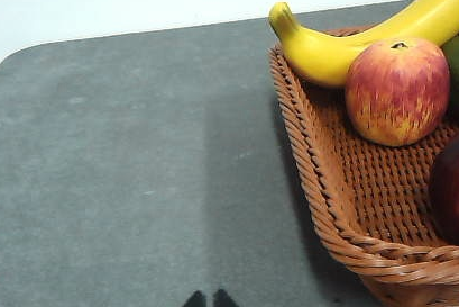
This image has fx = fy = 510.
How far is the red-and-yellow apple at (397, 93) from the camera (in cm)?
34.6
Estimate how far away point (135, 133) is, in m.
0.456
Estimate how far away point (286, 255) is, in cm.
30.3
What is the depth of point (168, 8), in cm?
68.4
